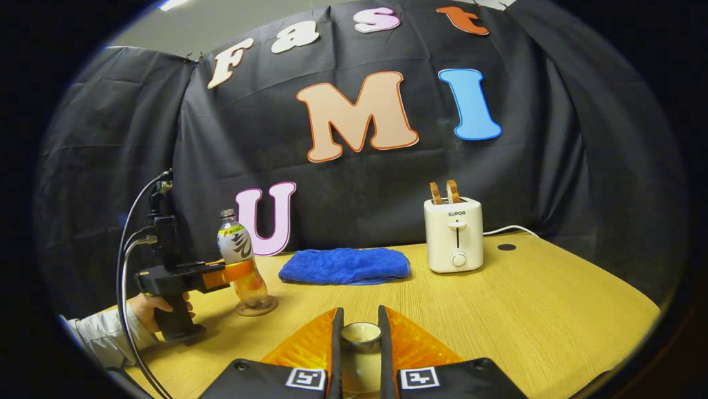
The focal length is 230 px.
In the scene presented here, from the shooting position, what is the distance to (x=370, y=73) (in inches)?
27.75

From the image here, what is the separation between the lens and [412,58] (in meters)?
0.657

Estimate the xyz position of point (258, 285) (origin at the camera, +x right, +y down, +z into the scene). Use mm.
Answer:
(-178, 177, 350)

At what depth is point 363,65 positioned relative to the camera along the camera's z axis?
70.8 centimetres

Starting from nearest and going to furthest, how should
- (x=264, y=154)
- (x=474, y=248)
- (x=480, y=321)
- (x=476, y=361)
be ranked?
(x=476, y=361) → (x=480, y=321) → (x=474, y=248) → (x=264, y=154)

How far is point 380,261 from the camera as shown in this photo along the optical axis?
1.673 feet

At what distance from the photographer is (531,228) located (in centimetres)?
58.7

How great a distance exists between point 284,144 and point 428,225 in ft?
2.064

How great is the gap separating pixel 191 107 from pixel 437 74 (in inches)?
51.55

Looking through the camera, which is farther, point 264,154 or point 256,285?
point 264,154

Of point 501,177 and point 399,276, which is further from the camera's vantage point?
point 501,177

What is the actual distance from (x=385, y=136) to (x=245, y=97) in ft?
2.287

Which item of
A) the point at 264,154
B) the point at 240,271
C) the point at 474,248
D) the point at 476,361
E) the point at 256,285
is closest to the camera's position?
the point at 476,361

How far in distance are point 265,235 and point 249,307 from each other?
0.541 m

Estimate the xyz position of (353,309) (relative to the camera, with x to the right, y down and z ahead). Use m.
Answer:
(-0.002, 0.225, 0.354)

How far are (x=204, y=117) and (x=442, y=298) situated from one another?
1353mm

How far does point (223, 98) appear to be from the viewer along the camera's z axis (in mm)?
882

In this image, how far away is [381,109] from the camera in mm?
708

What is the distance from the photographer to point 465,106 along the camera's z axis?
24.77 inches

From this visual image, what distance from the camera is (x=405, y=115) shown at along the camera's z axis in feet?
2.279

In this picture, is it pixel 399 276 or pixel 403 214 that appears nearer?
pixel 399 276

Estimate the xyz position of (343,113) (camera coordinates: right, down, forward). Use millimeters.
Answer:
(-40, -350, 737)

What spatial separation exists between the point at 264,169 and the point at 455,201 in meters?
0.717
